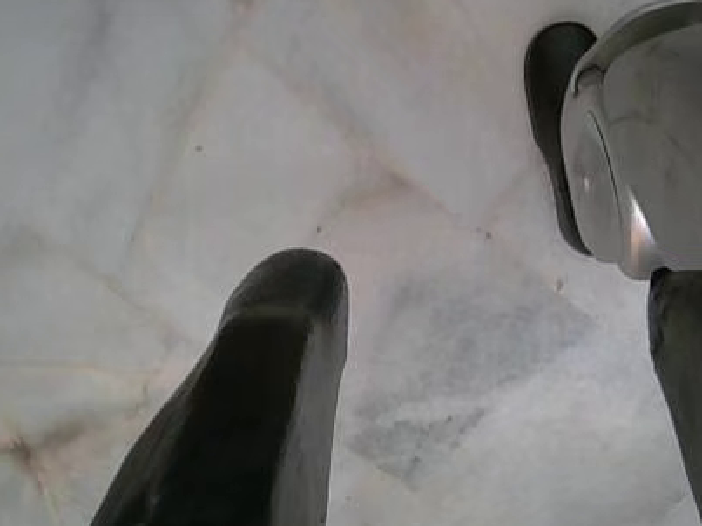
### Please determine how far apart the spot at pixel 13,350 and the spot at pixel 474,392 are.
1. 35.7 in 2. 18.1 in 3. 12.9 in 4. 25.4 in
2.

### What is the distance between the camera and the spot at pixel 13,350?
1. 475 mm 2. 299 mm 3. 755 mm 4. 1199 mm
3.

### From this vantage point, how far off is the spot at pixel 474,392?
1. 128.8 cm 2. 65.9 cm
2.

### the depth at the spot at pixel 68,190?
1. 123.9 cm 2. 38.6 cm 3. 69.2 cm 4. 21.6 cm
3.

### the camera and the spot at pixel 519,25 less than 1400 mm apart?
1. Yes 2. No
1.

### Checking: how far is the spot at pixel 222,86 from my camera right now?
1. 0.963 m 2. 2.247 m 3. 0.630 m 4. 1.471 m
3.

